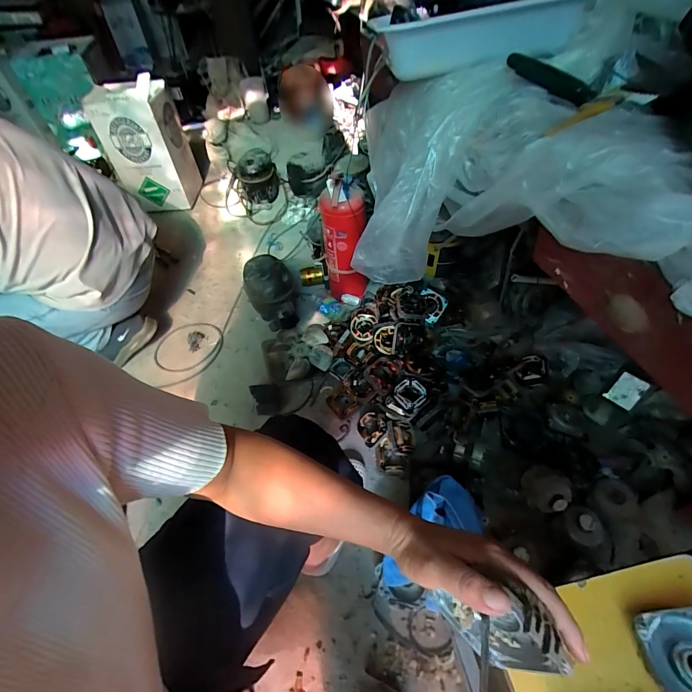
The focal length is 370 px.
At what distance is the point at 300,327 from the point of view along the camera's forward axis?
3.945 ft

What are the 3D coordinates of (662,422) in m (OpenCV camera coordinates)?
(0.751, 0.183, 0.866)

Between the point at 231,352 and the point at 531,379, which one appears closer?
the point at 531,379

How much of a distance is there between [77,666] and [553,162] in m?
0.57

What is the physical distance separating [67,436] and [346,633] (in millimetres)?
734

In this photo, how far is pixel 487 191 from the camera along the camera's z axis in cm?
49.2

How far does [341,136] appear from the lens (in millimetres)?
1755

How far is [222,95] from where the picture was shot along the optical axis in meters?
1.85

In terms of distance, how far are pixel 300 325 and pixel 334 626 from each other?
79.5 centimetres

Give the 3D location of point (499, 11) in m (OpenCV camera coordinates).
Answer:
(0.212, -0.462, 0.504)

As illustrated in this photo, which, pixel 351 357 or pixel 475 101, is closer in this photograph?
pixel 475 101

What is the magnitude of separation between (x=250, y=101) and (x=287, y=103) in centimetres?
57.1

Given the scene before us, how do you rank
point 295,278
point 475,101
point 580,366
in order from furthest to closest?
point 295,278
point 580,366
point 475,101

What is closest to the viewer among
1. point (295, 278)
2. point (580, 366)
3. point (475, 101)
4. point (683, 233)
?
point (683, 233)

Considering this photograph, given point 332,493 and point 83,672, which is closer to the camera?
point 83,672

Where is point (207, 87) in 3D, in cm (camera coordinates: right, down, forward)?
(-70.7, -131.9, 186.5)

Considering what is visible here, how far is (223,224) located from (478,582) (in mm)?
1517

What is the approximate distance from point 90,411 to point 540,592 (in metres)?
0.34

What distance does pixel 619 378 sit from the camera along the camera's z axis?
0.93 metres

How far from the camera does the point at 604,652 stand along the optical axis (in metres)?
0.35

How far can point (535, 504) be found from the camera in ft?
2.57

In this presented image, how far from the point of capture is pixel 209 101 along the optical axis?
1896 millimetres

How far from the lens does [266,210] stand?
5.064ft
